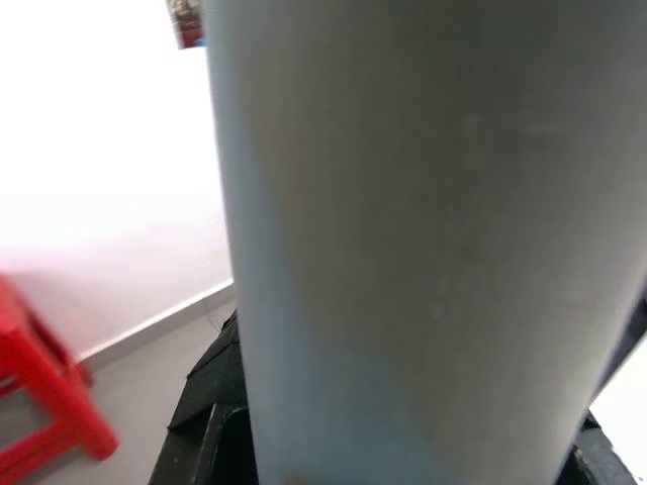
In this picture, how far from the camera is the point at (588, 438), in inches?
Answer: Around 2.6 in.
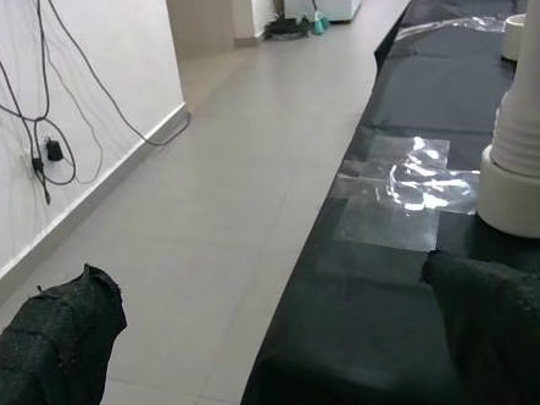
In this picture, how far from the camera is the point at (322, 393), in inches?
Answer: Around 7.5 in.
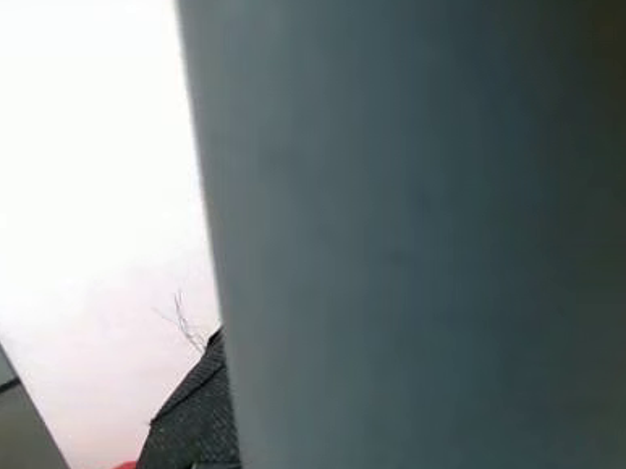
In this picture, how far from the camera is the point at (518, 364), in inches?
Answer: Around 2.1 in.
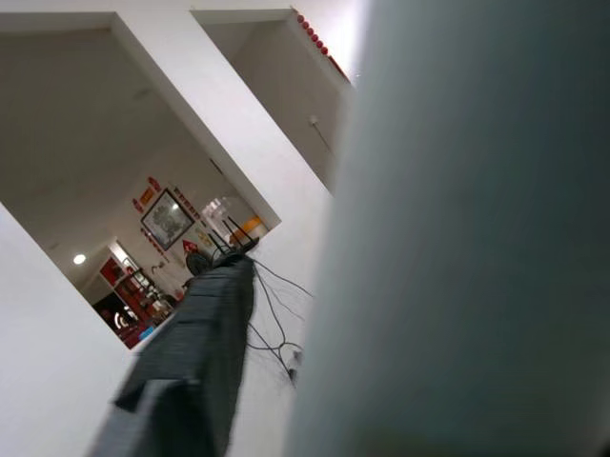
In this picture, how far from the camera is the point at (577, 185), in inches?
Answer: Around 2.7 in.
